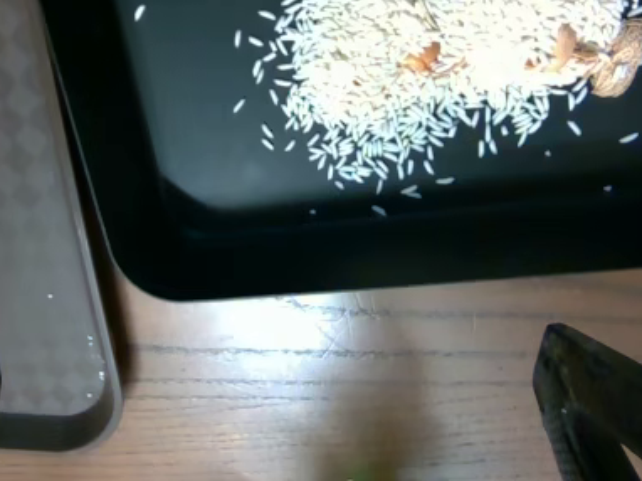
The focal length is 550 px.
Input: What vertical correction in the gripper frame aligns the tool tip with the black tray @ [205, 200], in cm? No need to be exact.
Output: Go 4 centimeters down.
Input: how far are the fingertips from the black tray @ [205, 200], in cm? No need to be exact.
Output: The gap is 15 centimeters.
